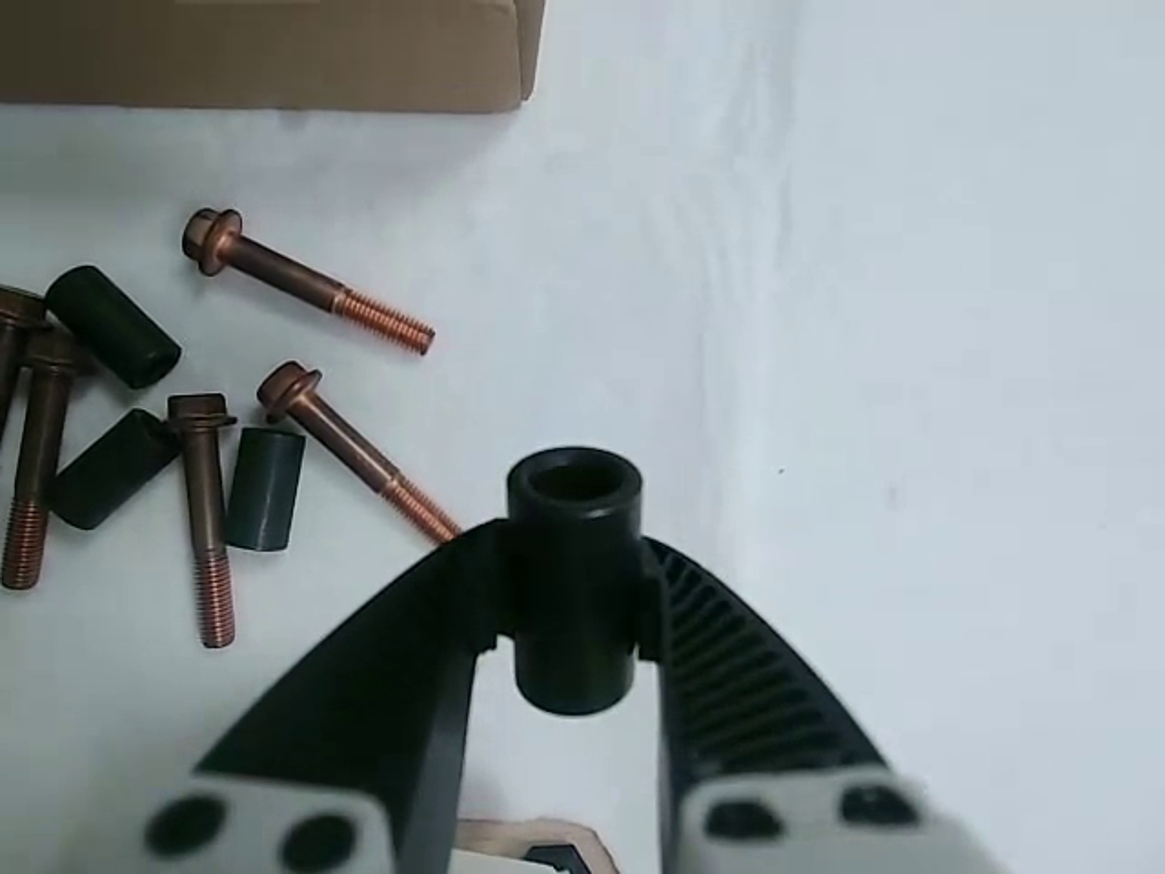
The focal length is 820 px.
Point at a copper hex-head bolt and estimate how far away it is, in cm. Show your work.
Location: (195, 414)
Edge pixels: (197, 396), (233, 637)
Span in pixels = √((233 − 197)² + (637 − 396)²) = 244 px
Real span ≈ 7.1 cm
Distance from the camera = focal length × real span / span in pixels = 820 × 7.1 / 244 = 23.9 cm
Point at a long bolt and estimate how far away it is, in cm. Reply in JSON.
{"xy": [215, 244], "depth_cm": 23.2}
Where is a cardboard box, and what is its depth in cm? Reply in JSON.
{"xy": [406, 55], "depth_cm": 21.3}
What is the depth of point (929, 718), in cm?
25.5
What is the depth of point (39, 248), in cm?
24.2
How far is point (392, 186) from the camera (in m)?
0.248
